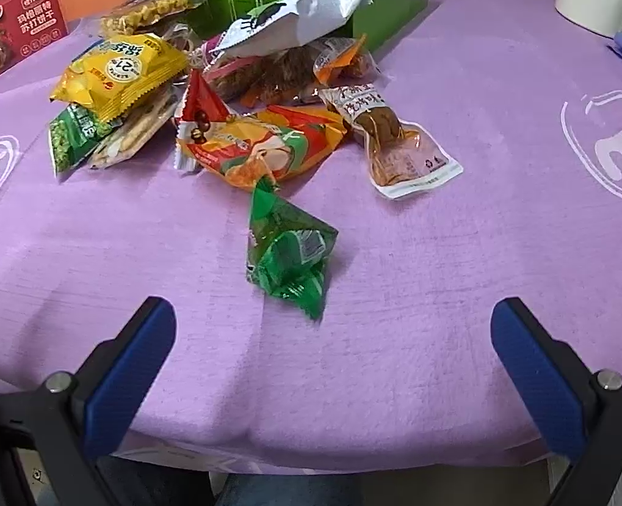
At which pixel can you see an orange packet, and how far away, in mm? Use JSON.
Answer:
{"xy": [262, 152], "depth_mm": 186}

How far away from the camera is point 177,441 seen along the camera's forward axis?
145 mm

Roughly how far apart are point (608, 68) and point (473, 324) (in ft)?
1.18

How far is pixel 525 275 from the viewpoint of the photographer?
0.16 m

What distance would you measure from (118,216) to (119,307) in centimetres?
6.3

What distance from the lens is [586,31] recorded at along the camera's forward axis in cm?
33.5

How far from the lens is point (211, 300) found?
17.4cm

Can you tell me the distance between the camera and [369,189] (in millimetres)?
205

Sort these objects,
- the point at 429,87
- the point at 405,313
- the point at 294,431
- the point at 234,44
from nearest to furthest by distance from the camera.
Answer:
the point at 294,431 < the point at 405,313 < the point at 234,44 < the point at 429,87

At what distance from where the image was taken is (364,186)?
0.21 metres

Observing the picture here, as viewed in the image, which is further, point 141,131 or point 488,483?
point 488,483

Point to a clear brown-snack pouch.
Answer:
(390, 140)

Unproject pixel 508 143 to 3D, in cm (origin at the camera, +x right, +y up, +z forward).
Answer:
(13.2, 7.0, 21.9)

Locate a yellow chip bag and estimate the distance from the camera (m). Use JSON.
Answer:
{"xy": [122, 73], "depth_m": 0.199}

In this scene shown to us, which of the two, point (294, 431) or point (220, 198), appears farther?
point (220, 198)

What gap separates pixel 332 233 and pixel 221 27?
28.4 centimetres

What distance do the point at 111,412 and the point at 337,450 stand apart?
93 millimetres

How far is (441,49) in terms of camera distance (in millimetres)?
297

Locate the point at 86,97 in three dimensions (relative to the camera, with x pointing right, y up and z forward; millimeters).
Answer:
(-165, 105, 220)

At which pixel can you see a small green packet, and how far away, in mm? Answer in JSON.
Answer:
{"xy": [290, 250], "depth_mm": 148}

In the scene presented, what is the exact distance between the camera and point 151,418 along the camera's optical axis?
14.3 cm
